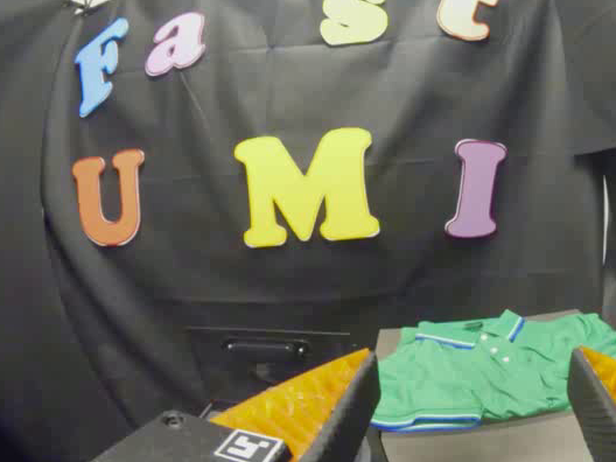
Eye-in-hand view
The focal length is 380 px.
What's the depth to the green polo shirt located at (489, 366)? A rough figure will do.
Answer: 17 inches
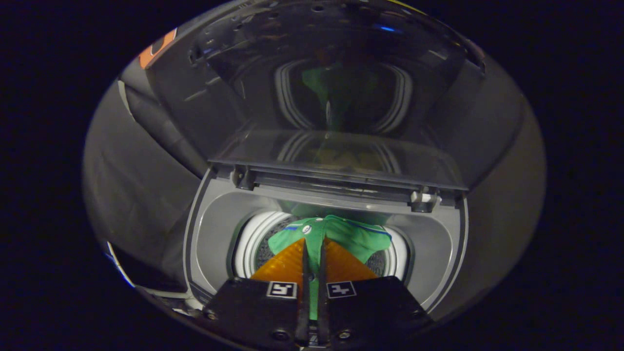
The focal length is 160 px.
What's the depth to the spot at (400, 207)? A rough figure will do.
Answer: 5 inches
